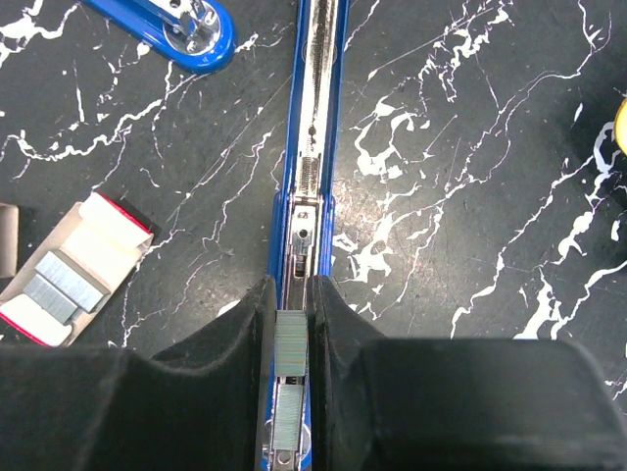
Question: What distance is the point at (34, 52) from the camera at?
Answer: Approximately 7.9in.

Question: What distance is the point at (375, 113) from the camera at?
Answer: Approximately 8.1in.

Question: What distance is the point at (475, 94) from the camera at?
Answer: Approximately 8.2in.

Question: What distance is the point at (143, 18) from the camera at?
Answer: Approximately 7.6in.

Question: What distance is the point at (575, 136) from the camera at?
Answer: Approximately 8.3in.

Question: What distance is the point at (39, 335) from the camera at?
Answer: Approximately 7.7in.

